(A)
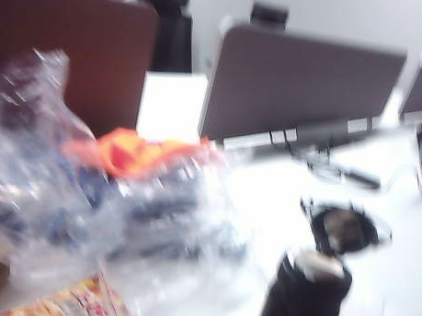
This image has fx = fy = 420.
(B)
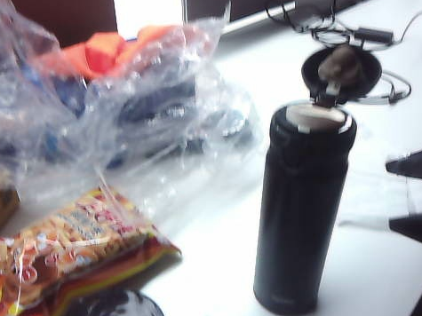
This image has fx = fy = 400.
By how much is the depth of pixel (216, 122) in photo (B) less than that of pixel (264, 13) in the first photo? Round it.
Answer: 250 centimetres
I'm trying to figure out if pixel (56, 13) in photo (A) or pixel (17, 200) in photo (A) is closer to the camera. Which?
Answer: pixel (17, 200) in photo (A)
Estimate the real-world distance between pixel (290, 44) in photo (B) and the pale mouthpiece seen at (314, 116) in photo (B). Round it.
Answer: 78 centimetres
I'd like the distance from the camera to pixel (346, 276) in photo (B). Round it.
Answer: 42 centimetres
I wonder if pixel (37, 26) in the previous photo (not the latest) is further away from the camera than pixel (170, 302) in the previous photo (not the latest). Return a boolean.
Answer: true
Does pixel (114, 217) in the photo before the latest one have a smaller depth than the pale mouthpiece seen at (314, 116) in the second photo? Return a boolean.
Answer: false
